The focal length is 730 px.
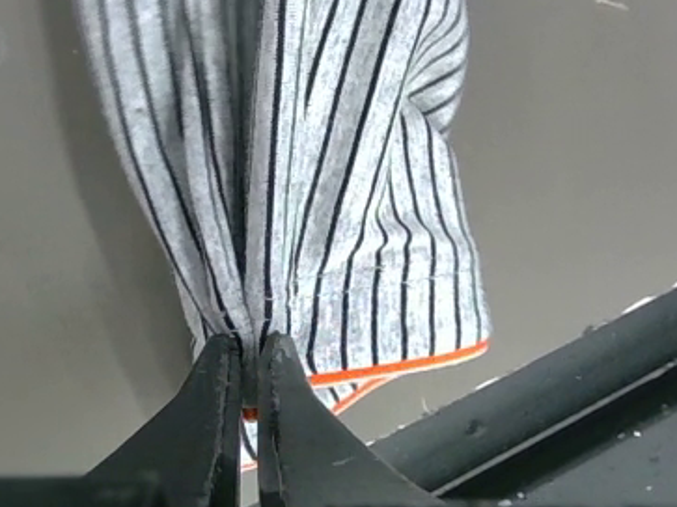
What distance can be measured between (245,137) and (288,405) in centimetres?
6.4

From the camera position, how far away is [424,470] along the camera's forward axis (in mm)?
232

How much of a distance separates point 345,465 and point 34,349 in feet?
0.357

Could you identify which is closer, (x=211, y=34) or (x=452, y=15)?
(x=211, y=34)

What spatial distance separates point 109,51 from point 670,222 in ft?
0.584

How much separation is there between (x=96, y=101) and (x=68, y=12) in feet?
0.066

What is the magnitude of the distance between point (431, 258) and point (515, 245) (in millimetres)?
54

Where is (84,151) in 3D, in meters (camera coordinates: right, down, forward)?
(-0.058, -0.023, 0.161)

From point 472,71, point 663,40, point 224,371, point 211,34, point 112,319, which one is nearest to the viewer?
point 224,371

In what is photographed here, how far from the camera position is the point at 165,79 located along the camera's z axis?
14.8 centimetres

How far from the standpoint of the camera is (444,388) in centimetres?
21.5

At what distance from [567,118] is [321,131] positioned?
9.1cm

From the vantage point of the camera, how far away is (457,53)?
0.582ft

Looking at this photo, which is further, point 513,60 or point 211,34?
point 513,60

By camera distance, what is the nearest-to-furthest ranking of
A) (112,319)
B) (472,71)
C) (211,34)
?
(211,34) → (112,319) → (472,71)

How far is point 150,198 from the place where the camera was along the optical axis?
0.151 metres

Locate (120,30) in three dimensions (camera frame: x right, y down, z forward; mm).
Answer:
(-45, -46, 145)

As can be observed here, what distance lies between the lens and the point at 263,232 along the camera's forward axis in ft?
0.472

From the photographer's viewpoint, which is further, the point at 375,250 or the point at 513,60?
the point at 513,60

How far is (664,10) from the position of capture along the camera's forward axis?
221mm

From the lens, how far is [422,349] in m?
0.166

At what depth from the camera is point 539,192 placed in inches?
8.50

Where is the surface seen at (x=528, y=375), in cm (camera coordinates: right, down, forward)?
(6.0, 3.9, 24.2)
